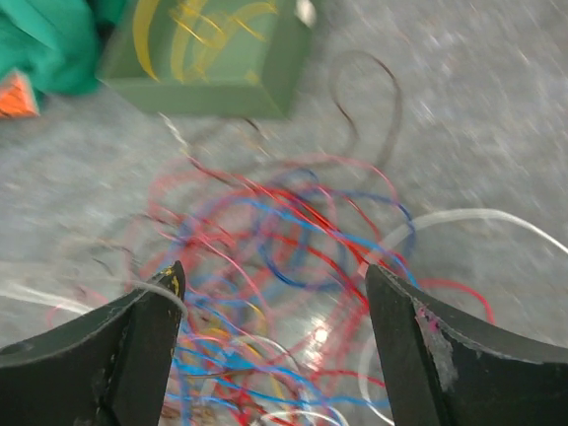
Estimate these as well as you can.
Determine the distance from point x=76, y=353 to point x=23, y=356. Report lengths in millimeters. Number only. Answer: 8
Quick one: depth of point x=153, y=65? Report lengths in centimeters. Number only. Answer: 44.7
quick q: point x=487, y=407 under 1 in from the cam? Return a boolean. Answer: false
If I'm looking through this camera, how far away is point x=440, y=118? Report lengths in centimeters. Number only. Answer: 29.9
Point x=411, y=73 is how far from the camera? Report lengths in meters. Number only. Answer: 0.323
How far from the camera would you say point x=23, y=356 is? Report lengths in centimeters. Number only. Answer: 6.7
